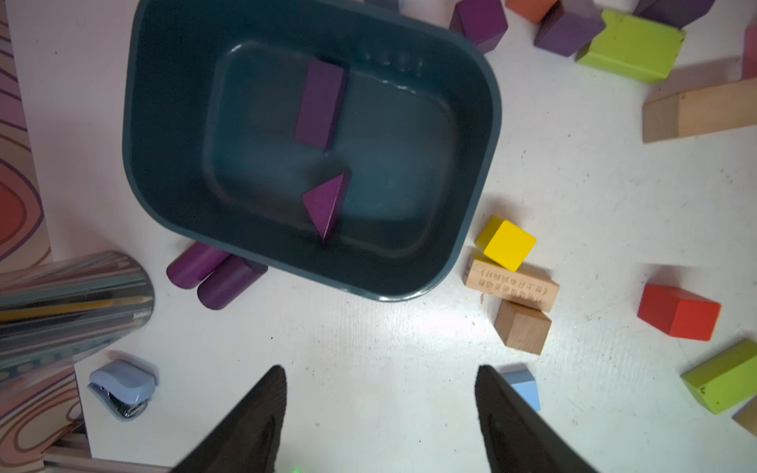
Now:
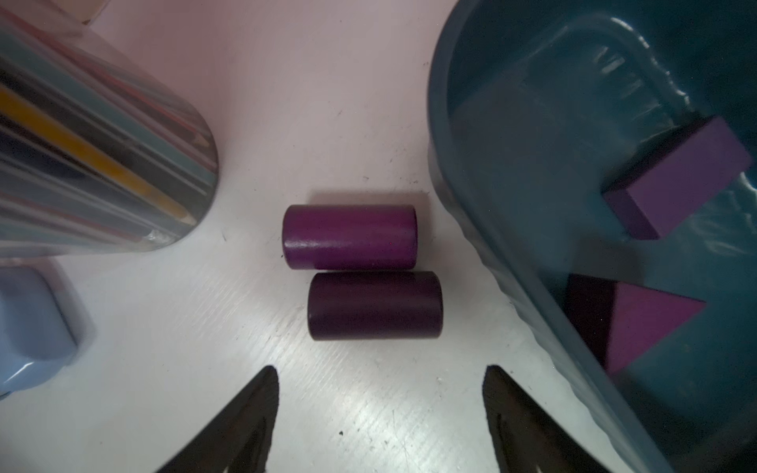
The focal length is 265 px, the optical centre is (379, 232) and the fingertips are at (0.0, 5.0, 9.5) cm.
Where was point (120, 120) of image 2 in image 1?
[76, 287]
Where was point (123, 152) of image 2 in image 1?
[87, 296]
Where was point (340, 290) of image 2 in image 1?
[209, 285]
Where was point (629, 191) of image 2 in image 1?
[294, 137]
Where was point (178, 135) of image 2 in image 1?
[108, 271]
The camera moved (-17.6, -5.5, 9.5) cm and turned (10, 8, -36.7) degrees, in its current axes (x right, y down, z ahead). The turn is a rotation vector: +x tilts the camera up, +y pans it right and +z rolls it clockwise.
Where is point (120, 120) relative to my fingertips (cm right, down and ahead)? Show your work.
In image 1: (76, 287)
Lens distortion: small
With the camera's turn undone = (76, 287) rotated by (-10, -8, 36.7) degrees = (0, 104)
Disparity in x = 0 - 120 = -120 px
Pixels from centre = 0 - 379 = -379 px
Depth = (focal length * move right - pixels from centre * move ahead) / disparity = (265 * (-17.6) - (-379) * 9.5) / (-120) = (-4664 - (-3600.5)) / (-120) = -1063.5 / (-120) = 8.9 cm
Right of the camera ~ -8.8 cm
Down from the camera ~ -3.5 cm
From the fingertips = (right, down, depth) - fingertips = (-8.8, -3.5, 8.9) - (0.0, 5.0, 9.5) = (-8.8, -8.5, -0.6) cm
If I closed now, would that point be between the fingertips? no
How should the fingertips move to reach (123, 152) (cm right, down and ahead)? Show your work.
In image 1: (87, 296)
Lens distortion: small
With the camera's turn undone = (87, 296) rotated by (-10, -8, 36.7) degrees = (3, 120)
Disparity in x = 3 - 123 = -120 px
Pixels from centre = 3 - 379 = -376 px
Depth = (focal length * move right - pixels from centre * move ahead) / disparity = (265 * (-17.6) - (-376) * 9.5) / (-120) = (-4664 - (-3572)) / (-120) = -1092 / (-120) = 9.1 cm
Right of the camera = (x - centre x) * depth / focal length = (123 - 379) * 9.1 / 265 = -8.8 cm
Down from the camera = (y - centre y) * depth / focal length = (152 - 232) * 9.1 / 265 = -2.7 cm
From the fingertips = (right, down, depth) - fingertips = (-8.8, -2.7, 9.1) - (0.0, 5.0, 9.5) = (-8.8, -7.7, -0.4) cm
If I closed now, would that point be between the fingertips? no
